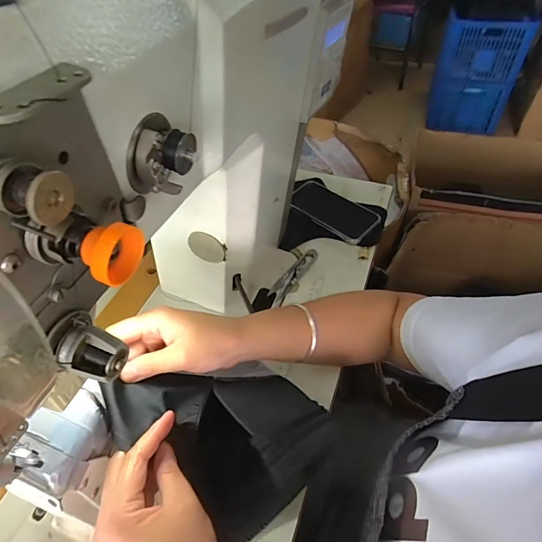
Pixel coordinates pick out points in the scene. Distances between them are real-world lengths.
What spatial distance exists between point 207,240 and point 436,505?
12.50 inches

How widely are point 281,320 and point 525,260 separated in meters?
0.97

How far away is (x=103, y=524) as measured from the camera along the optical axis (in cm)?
24.4

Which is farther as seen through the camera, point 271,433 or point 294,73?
point 294,73

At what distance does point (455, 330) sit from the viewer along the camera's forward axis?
334 millimetres

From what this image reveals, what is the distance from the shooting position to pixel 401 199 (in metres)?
0.98

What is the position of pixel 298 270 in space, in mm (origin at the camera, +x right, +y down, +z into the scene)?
(43, -1, 604)

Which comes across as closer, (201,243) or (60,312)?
(60,312)

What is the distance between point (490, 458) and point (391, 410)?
459 mm

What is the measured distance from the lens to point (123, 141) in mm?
168

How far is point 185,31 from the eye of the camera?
17.2 centimetres

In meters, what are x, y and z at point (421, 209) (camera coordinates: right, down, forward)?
(0.412, -0.169, 1.037)

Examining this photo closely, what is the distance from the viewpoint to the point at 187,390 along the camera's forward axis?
0.34 metres

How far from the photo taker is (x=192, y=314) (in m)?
0.35

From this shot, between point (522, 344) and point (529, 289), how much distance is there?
1.02 metres

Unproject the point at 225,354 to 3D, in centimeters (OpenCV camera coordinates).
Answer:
(-4.1, 7.5, 33.6)

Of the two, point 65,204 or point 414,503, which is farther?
point 414,503

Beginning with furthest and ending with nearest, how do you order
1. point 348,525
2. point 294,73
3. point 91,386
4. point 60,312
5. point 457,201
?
point 457,201, point 348,525, point 294,73, point 91,386, point 60,312

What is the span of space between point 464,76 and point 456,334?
2.37 m

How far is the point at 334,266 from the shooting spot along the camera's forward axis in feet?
1.98

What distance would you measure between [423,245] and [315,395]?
31.02 inches

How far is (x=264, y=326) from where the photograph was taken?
36.8cm

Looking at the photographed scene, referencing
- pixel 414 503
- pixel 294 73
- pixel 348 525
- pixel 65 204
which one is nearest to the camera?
pixel 65 204
